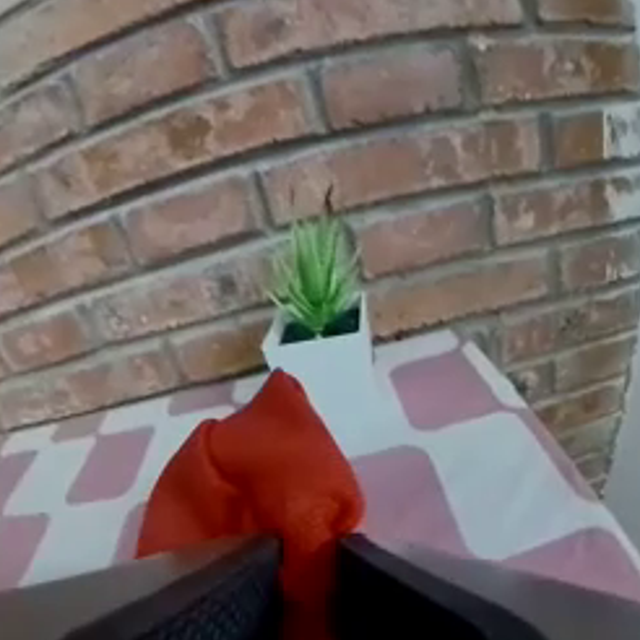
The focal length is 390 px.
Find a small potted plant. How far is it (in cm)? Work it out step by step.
Position in the image: (329, 373)
Edges: (264, 340), (367, 325)
Size in the image = sqrt((367 - 264)^2 + (340 - 325)^2) = 104 px
Real size ≈ 7.2 cm
Distance from the camera = focal length * real size / size in the image = 390 * 7.2 / 104 = 27.0 cm
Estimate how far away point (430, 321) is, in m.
0.347
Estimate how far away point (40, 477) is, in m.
0.296
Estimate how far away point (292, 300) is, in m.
0.268
